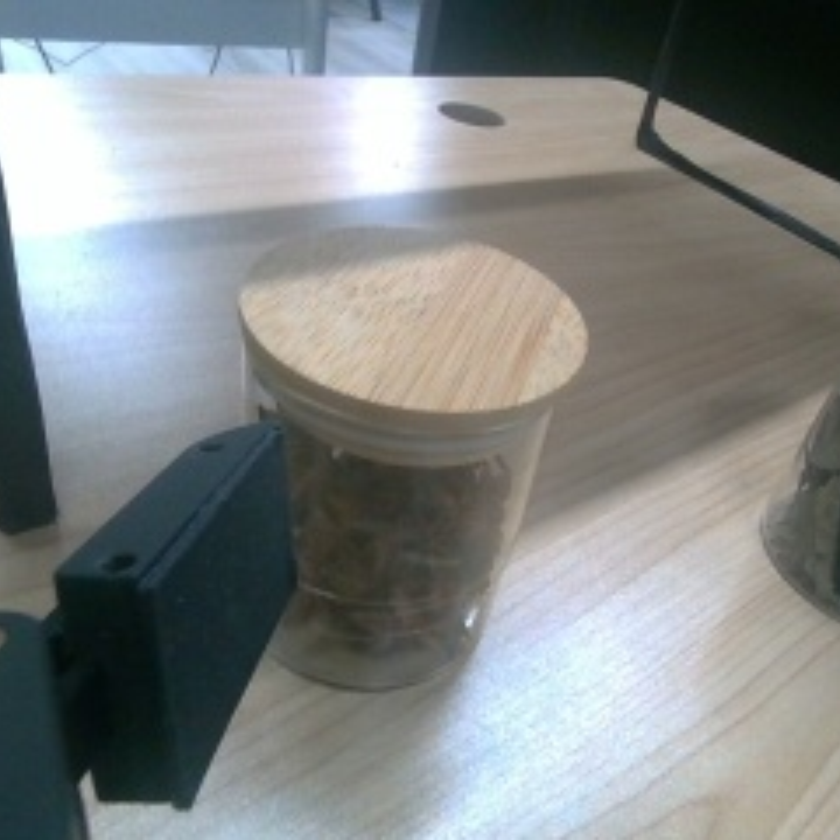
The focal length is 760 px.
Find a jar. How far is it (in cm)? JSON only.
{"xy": [414, 341], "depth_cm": 13.7}
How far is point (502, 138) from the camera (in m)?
0.511
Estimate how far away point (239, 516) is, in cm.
8.4
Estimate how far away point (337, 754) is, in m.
0.164
